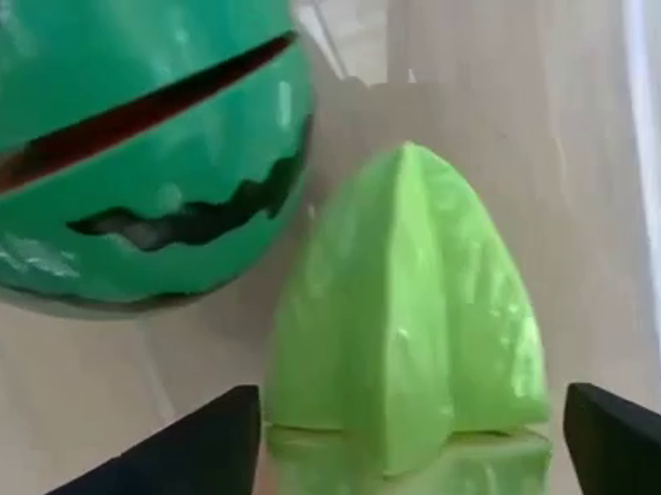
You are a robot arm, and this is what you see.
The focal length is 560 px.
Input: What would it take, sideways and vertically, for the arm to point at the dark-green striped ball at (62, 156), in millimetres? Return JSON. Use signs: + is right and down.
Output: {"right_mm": -45, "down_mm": -50}
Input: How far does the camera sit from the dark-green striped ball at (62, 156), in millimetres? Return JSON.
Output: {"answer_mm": 64}
